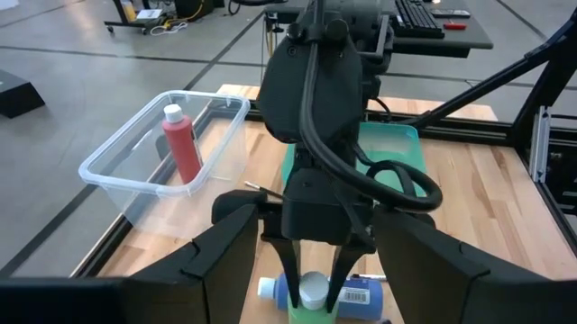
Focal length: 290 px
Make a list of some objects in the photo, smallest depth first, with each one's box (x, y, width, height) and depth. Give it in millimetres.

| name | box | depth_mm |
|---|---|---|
| red bottle | [162, 104, 40, 80] | 486 |
| clear plastic bin | [78, 91, 172, 148] | 515 |
| teal plastic bin | [281, 122, 145, 74] | 652 |
| black keyboard | [392, 0, 52, 39] | 1036 |

